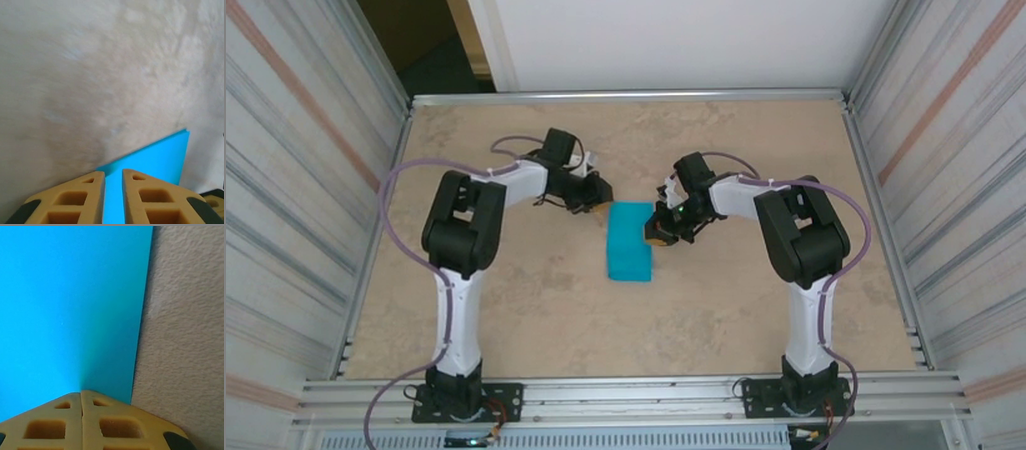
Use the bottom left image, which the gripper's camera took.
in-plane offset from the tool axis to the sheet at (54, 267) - left 0.010 metres, then up 0.050 metres
